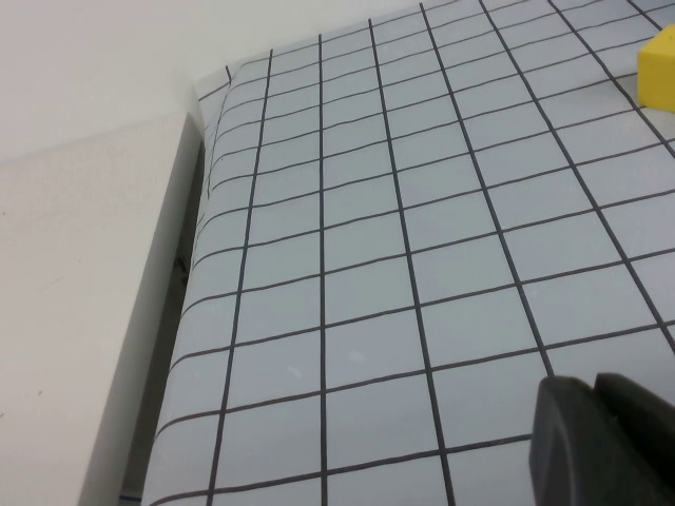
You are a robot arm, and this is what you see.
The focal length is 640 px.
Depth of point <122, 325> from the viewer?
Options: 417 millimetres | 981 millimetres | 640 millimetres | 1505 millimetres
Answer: 417 millimetres
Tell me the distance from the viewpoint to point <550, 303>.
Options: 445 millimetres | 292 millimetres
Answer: 292 millimetres
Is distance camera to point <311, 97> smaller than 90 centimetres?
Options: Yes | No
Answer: Yes
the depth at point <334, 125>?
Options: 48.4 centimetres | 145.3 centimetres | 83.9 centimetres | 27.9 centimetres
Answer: 48.4 centimetres
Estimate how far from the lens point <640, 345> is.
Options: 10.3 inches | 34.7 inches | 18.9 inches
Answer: 10.3 inches
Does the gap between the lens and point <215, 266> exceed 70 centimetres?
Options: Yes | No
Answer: No
